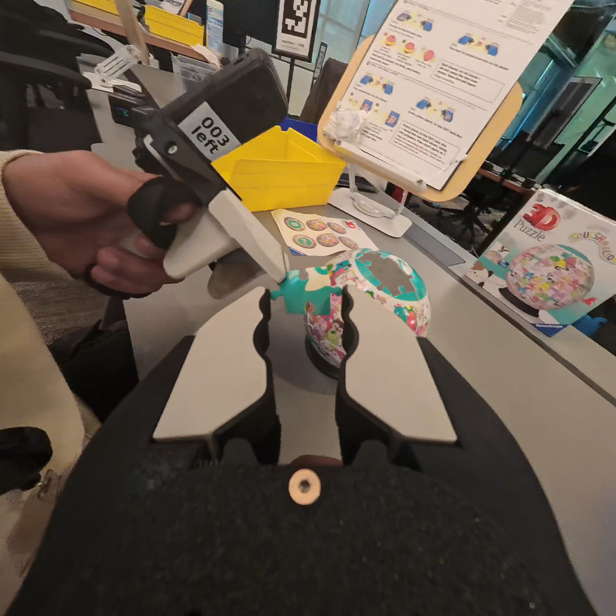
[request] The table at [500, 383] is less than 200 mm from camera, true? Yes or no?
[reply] no
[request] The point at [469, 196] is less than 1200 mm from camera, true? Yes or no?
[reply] no
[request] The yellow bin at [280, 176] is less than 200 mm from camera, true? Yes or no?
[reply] no
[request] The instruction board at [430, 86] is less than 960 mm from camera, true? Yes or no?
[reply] yes
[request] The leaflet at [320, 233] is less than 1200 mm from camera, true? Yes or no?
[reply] yes
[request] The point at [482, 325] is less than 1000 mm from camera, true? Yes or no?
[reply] yes
